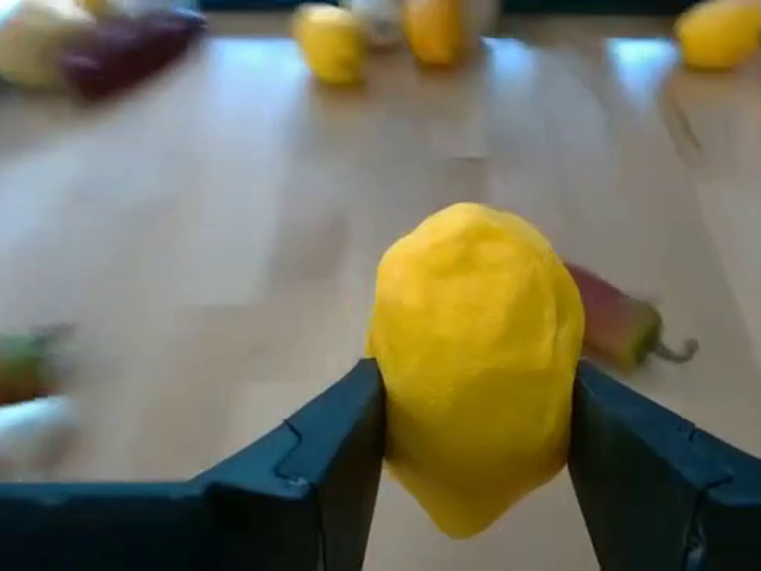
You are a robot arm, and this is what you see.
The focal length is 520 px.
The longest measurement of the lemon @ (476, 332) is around 0.065 m.
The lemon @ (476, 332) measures 0.036 m across.
